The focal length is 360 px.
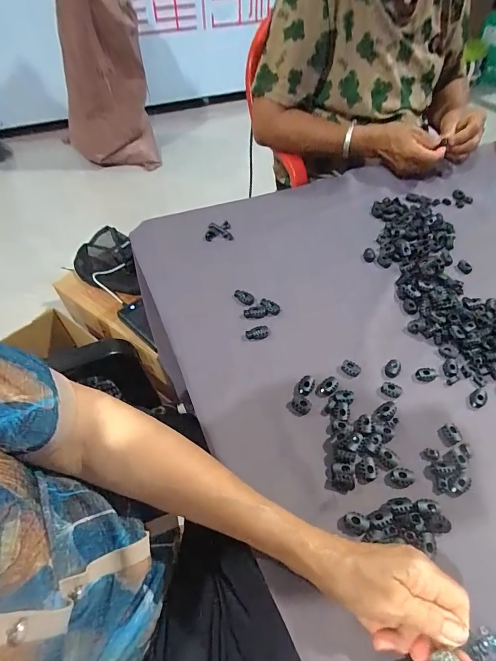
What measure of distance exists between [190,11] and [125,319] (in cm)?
198.3

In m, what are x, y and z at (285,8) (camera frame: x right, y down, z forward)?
(0.064, -0.525, 0.659)

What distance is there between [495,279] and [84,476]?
1.987 ft

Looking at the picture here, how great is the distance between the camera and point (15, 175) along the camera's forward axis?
6.616ft

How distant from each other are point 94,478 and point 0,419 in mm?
103

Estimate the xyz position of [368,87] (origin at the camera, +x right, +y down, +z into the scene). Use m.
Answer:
(0.236, -0.465, 0.753)

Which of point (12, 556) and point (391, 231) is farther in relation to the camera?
point (391, 231)

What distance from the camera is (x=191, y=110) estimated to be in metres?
2.536

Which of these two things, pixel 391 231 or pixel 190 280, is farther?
pixel 190 280

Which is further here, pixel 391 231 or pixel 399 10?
pixel 399 10

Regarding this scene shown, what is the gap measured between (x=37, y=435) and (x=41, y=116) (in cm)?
250.8

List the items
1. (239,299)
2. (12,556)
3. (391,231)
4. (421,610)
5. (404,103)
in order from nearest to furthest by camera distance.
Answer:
(12,556)
(421,610)
(239,299)
(391,231)
(404,103)

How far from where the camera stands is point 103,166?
2019 millimetres

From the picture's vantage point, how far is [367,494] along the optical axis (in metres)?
0.336

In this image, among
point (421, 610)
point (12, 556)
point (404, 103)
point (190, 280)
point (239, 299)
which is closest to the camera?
point (12, 556)

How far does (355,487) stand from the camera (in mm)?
338

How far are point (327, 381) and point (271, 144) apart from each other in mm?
646

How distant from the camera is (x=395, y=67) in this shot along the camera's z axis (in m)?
0.743

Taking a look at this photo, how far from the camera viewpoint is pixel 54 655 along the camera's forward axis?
19.1 centimetres

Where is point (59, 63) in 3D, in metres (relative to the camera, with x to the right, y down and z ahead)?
(-0.875, -1.230, 1.880)

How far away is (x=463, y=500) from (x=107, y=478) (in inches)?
12.96

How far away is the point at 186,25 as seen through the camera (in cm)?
210.7

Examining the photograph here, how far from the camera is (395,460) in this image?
0.348 m
